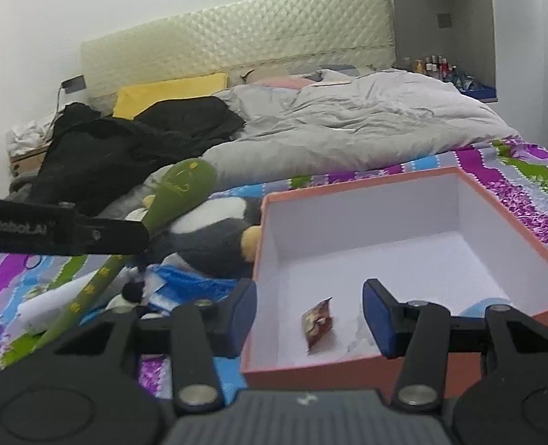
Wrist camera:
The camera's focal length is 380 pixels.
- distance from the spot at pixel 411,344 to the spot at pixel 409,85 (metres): 1.38
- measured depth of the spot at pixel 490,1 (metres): 1.42
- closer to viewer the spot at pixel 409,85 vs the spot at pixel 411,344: spot at pixel 411,344
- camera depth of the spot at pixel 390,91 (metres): 1.22
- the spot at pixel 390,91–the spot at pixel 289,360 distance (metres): 1.09
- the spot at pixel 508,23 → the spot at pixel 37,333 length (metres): 2.22
